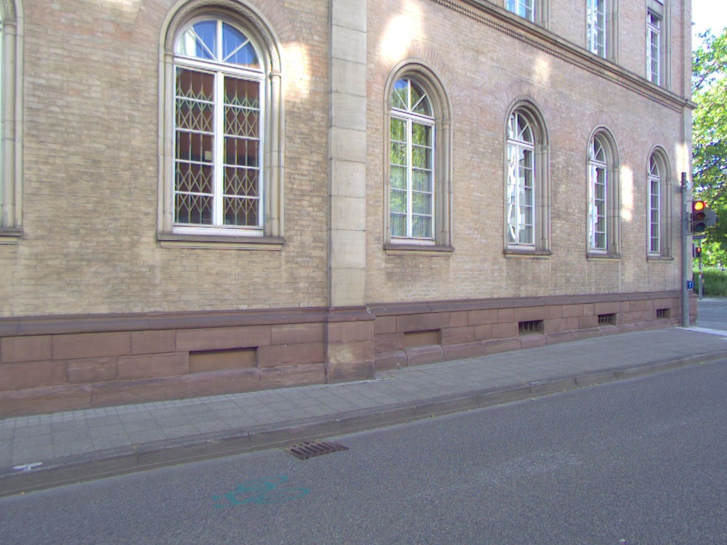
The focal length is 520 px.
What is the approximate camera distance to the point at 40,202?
5191 millimetres

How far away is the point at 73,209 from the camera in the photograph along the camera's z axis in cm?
537

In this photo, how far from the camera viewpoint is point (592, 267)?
12045 mm

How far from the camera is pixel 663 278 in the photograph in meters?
14.7

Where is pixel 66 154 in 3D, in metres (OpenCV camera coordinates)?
(-3.11, -1.19, 5.31)

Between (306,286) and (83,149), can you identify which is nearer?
(83,149)

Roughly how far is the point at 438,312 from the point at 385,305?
1.11m

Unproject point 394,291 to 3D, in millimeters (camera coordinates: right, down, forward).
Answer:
(471, 278, 8053)

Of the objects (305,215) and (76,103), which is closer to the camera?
(76,103)

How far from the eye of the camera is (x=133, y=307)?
5.73 metres

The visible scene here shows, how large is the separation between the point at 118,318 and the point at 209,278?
3.56 ft

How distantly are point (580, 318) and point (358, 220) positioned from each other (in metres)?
6.71

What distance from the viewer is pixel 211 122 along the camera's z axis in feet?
20.9

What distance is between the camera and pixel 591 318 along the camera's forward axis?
11896 mm

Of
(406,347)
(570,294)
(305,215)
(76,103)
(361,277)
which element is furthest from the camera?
(570,294)

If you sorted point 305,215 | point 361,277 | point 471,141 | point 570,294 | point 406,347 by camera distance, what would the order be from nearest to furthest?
point 305,215 < point 361,277 < point 406,347 < point 471,141 < point 570,294

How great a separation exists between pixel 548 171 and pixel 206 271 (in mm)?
7622

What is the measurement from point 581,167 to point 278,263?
8.04 m

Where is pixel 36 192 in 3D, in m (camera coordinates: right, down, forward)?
(-3.35, -0.78, 5.16)

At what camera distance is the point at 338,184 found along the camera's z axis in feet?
22.8

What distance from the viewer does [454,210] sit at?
9007 millimetres

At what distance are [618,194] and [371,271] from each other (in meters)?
8.00

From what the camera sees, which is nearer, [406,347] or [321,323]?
[321,323]
